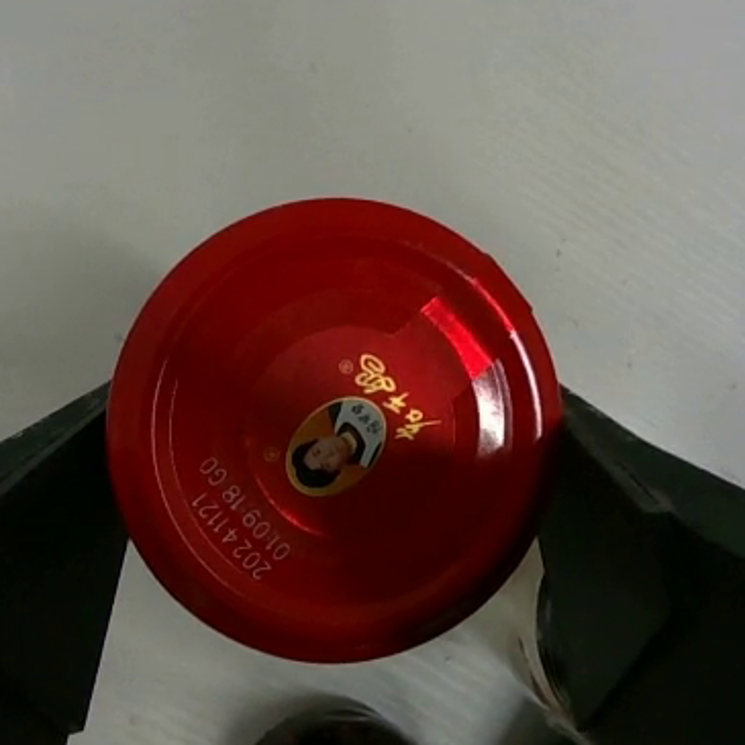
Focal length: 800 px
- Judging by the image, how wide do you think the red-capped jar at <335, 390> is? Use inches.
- 2.5 in
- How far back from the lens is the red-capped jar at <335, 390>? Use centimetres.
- 11.3 cm
